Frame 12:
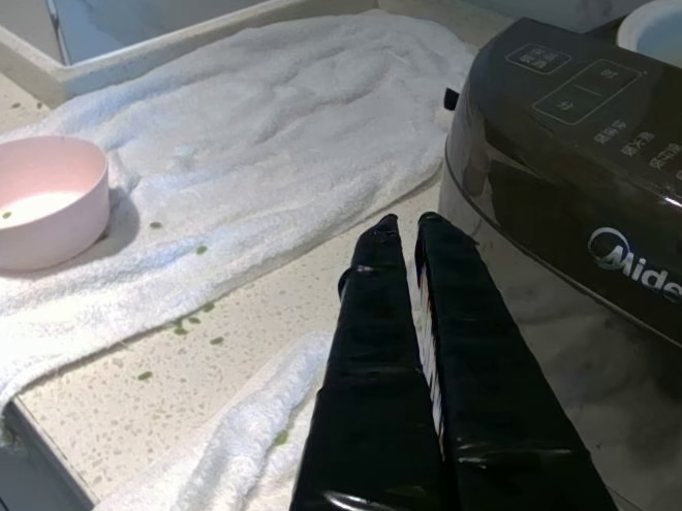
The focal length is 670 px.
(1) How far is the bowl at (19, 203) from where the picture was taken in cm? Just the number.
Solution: 50.3
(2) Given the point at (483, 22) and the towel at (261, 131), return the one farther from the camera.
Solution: point at (483, 22)
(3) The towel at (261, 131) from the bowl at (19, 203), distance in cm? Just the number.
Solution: 20.2
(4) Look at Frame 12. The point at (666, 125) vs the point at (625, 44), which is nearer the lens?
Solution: point at (666, 125)
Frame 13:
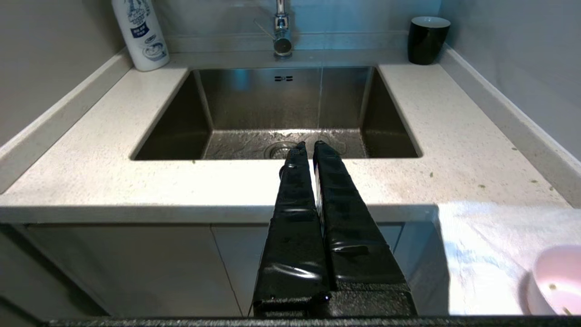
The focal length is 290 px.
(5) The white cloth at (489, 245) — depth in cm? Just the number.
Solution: 33.0
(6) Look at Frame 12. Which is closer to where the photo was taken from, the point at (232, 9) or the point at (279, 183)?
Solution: point at (279, 183)
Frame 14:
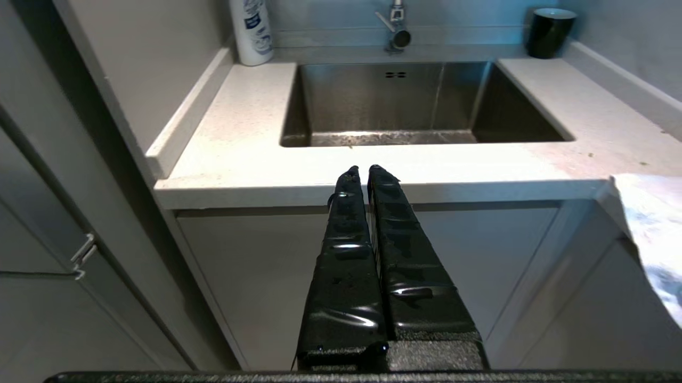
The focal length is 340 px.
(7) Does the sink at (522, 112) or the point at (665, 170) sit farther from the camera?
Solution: sink at (522, 112)
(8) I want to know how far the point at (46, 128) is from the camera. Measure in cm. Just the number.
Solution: 40.9
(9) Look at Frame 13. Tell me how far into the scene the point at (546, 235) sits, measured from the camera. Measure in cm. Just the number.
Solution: 33.1
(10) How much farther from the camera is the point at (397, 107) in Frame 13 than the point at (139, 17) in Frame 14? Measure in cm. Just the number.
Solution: 14.5
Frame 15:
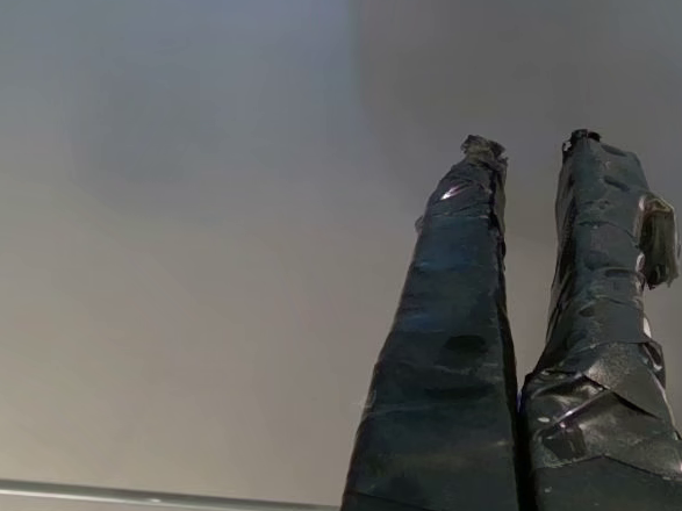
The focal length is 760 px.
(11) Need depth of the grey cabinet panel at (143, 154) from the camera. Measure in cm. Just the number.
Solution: 22.4
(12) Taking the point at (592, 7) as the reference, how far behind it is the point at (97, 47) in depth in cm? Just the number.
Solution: 3.2
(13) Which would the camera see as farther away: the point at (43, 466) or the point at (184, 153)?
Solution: point at (43, 466)
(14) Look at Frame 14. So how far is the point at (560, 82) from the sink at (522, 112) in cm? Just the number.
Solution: 11.0
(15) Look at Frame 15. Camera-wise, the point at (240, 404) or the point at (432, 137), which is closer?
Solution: point at (432, 137)
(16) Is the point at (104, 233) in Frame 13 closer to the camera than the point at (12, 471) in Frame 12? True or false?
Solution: True.
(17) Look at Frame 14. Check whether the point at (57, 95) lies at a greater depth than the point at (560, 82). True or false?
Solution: False.
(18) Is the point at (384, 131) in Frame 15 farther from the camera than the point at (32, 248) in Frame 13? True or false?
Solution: False.
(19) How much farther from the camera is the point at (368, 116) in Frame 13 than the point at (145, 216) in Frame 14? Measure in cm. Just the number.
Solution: 23.3
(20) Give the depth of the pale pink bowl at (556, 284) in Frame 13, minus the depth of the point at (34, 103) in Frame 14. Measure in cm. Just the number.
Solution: -10.4
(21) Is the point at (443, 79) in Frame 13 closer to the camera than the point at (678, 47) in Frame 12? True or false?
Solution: False.
